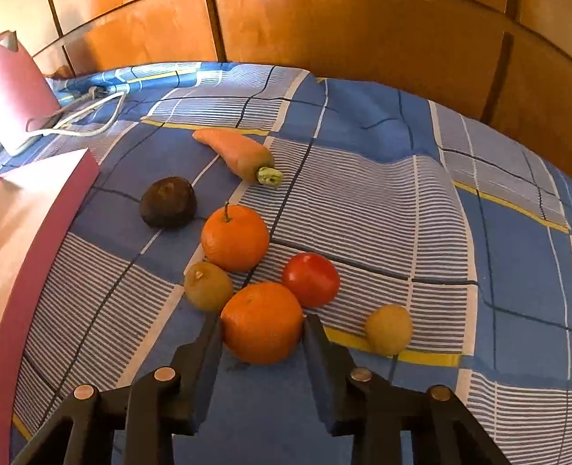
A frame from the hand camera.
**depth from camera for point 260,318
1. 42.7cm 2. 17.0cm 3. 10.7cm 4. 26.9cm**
3.

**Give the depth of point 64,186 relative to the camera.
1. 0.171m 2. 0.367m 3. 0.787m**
1.

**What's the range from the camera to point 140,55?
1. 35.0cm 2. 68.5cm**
1.

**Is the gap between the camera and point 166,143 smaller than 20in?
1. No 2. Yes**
2.

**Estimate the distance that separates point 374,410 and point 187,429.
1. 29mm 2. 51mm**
2.

